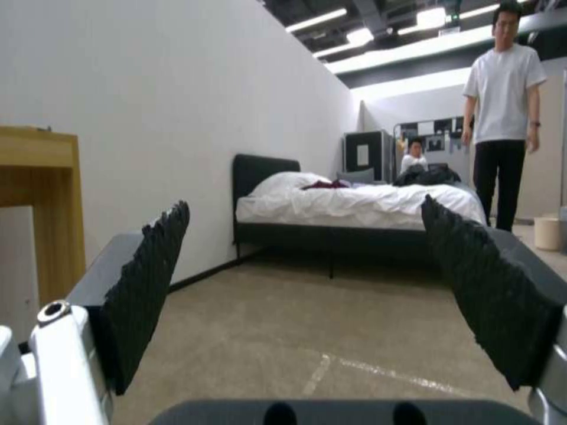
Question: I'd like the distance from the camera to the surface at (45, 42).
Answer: 1.5 m.

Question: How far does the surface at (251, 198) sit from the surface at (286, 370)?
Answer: 1.7 m.

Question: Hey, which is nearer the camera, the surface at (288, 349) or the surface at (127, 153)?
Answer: The surface at (288, 349).

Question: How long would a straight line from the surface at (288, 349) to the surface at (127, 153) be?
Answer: 1.4 m.

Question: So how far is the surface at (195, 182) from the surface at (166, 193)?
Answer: 0.3 m.

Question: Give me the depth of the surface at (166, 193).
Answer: 2.1 m.

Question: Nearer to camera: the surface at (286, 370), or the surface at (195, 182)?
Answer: The surface at (286, 370).

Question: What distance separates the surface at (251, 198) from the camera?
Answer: 2.8 m.

